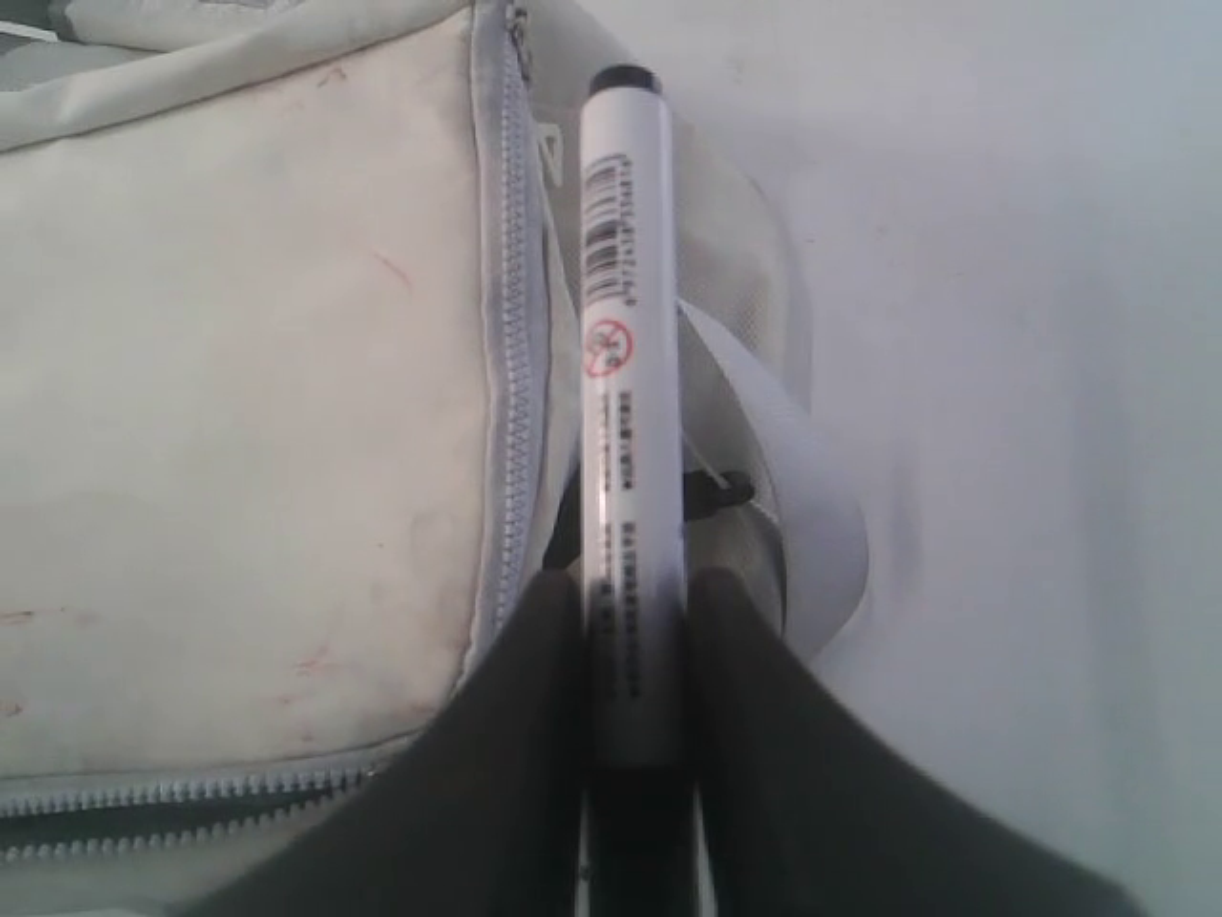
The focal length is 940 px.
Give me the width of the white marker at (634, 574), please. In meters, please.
Somewhere near 0.011m.

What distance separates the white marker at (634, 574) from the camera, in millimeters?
Around 107mm.

